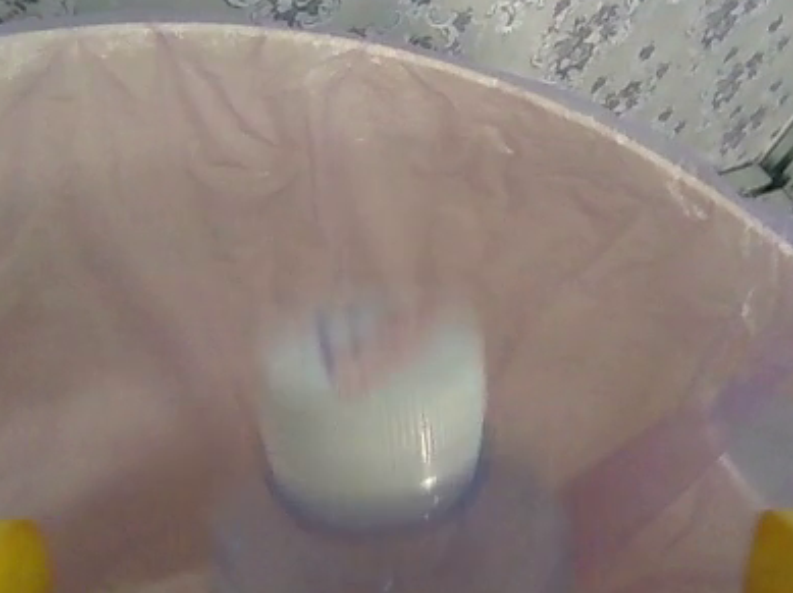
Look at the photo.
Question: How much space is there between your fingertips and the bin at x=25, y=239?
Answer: approx. 13.0 cm

